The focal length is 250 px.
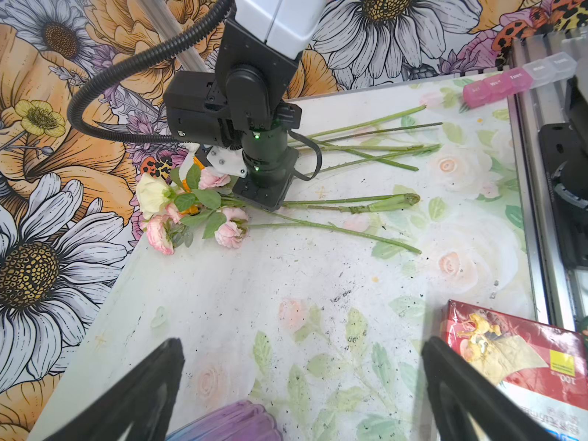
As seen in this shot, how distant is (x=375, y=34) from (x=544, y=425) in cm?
60.2

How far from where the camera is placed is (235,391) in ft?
1.145

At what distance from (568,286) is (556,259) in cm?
2.9

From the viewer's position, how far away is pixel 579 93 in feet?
0.660

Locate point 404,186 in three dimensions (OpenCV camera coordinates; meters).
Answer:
(0.177, -0.051, 0.389)

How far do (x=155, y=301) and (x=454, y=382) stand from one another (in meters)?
0.518

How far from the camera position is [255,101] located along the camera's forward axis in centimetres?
20.8

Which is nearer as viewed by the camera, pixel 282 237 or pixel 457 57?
pixel 282 237

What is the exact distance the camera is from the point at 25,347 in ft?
1.503

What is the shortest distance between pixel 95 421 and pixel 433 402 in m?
0.103

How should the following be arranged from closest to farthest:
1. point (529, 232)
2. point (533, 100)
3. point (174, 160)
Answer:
point (529, 232), point (533, 100), point (174, 160)

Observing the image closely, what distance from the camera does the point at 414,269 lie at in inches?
12.94

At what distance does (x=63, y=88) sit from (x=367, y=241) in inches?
23.90

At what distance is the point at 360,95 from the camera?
0.527 m

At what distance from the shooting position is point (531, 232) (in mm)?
296

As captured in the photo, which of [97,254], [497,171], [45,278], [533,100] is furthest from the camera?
[97,254]

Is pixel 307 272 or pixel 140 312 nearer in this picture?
pixel 307 272

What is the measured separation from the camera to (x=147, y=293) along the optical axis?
0.499 meters

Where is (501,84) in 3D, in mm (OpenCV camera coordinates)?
(338, -207, 382)

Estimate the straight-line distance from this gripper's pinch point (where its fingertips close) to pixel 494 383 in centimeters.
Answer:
23.5

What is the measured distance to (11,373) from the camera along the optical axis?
1.466ft

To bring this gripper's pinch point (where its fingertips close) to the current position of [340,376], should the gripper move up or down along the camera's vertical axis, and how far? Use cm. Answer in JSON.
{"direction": "down", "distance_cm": 13.1}

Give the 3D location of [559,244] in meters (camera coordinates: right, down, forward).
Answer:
(0.312, 0.027, 0.280)

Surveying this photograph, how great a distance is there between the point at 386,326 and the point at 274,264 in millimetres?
191

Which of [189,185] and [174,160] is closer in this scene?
[189,185]

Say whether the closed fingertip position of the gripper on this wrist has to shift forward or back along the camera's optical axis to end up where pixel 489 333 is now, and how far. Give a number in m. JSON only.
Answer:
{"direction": "forward", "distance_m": 0.141}

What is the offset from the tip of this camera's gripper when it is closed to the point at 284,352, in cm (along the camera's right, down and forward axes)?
(-1.5, 12.1, 25.1)
